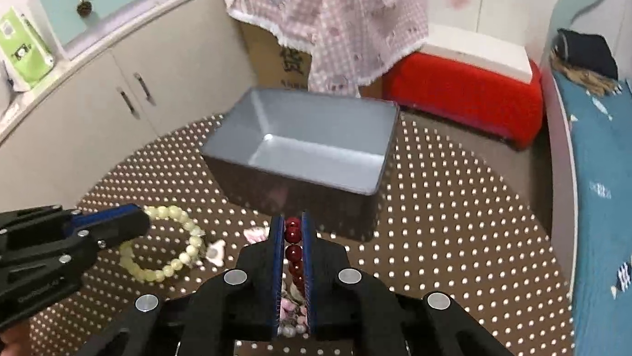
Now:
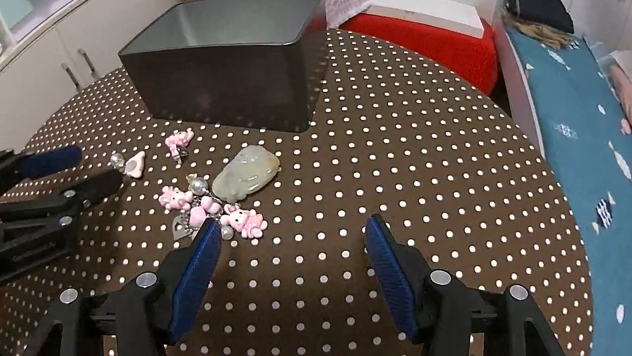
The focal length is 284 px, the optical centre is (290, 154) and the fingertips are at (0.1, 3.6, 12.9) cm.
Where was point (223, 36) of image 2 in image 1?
[298, 135]
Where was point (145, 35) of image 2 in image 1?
[225, 127]
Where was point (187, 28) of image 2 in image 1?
[266, 123]
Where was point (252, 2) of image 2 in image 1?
[328, 107]
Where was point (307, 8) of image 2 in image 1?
[385, 128]
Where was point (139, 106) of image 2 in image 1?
[212, 184]
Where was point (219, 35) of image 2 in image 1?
[295, 132]
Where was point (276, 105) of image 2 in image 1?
[346, 212]
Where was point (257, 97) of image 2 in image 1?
[330, 204]
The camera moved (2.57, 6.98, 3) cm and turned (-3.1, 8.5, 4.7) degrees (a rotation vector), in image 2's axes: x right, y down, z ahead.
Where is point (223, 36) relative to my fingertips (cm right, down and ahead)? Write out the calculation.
Same point in image 1: (298, 135)
Lens distortion: too large to triangulate
Estimated depth ≈ 20.4 cm
Right of the camera ≈ -5.2 cm
Down from the camera ≈ -9.1 cm
From the fingertips = (right, down, depth) − fingertips = (-5.2, -9.1, 20.4) − (0.1, 3.6, 12.9) = (-5.3, -12.7, 7.5) cm
Is that point where the fingertips would close? no
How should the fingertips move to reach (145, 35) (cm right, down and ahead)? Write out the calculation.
Same point in image 1: (225, 127)
Lens distortion: too large to triangulate
Estimated depth ≈ 19.9 cm
Right of the camera ≈ -12.0 cm
Down from the camera ≈ -9.9 cm
From the fingertips = (right, down, depth) − fingertips = (-12.0, -9.9, 19.9) − (0.1, 3.6, 12.9) = (-12.1, -13.5, 7.0) cm
Is that point where the fingertips would close? no
